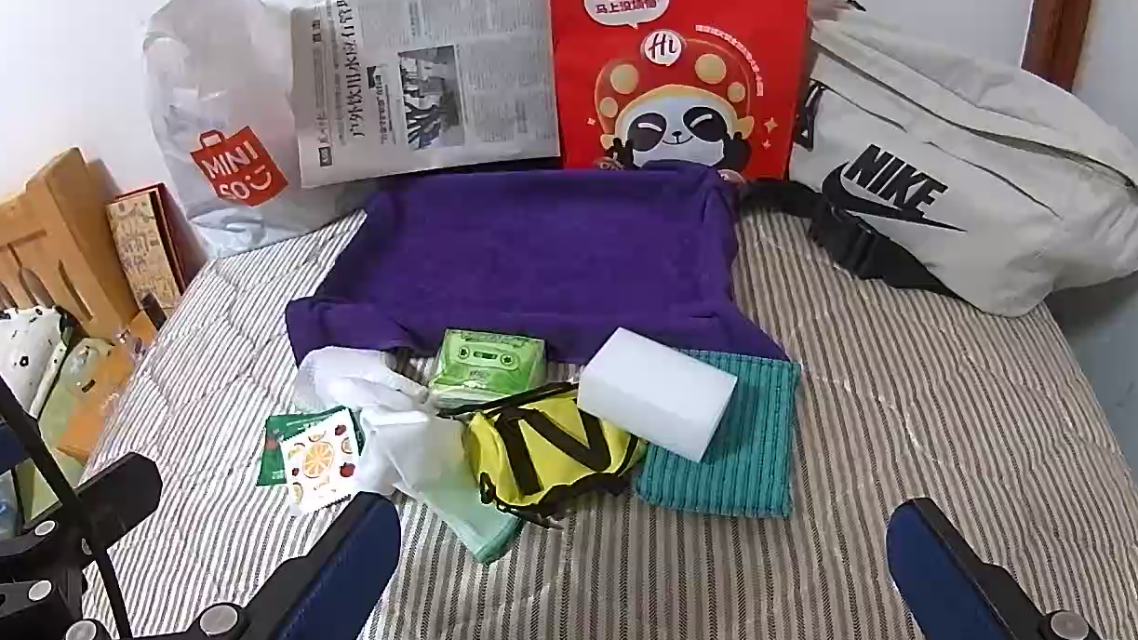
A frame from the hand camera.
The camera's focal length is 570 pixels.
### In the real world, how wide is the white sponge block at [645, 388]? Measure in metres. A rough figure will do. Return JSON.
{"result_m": 0.06}

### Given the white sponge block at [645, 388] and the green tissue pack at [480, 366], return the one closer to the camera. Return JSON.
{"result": "white sponge block"}

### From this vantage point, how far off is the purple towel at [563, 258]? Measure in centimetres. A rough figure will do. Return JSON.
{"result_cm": 49}

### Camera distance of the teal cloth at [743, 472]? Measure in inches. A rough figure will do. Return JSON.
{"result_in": 13}

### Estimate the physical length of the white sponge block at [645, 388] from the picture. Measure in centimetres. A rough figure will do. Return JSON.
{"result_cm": 8}

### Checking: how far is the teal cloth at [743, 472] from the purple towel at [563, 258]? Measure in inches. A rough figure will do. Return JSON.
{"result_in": 10}

